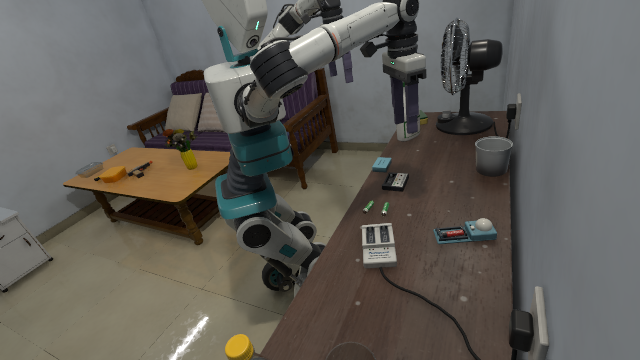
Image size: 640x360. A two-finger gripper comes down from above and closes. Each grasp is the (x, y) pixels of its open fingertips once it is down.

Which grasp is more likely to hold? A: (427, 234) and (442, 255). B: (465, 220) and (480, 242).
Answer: B

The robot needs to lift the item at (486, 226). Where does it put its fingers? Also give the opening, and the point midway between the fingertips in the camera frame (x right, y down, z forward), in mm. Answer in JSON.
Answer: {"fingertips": [[460, 222], [480, 242]], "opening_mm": 79, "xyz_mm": [358, 125, 769]}

